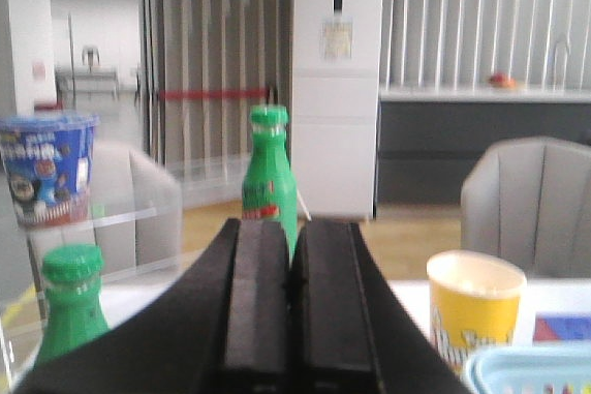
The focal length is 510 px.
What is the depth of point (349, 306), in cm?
8.2
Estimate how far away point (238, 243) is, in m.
0.101
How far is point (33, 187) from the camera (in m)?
0.481
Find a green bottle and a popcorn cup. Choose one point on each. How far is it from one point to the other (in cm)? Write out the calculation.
Green bottle: at (268, 185), depth ≈ 56.2 cm
Popcorn cup: at (465, 294), depth ≈ 60.8 cm
Offset in the image plane ≈ 26.8 cm
Depth offset = 60.8 − 56.2 = 4.6 cm
Total distance = √(offset in the image plane² + depth offset²) = √(26.8² + 4.6²) = 27.2 cm
